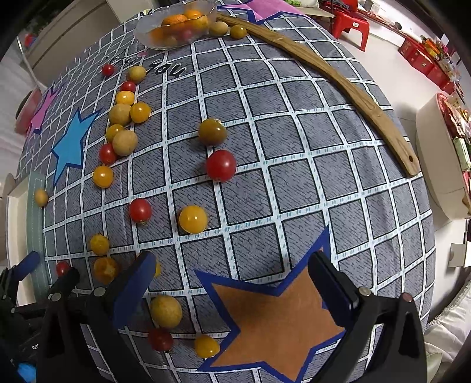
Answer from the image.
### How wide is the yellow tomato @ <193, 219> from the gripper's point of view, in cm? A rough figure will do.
2cm or so.

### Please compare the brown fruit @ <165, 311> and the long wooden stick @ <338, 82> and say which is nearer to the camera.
The brown fruit is the nearer one.

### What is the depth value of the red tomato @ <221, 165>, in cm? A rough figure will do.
It's roughly 12cm from the lens.

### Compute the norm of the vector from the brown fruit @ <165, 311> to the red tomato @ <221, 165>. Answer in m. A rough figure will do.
approx 0.11m

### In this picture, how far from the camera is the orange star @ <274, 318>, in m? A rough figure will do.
I'd estimate 0.12m.

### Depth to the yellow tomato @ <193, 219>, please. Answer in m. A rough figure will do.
The yellow tomato @ <193, 219> sits about 0.12m away.

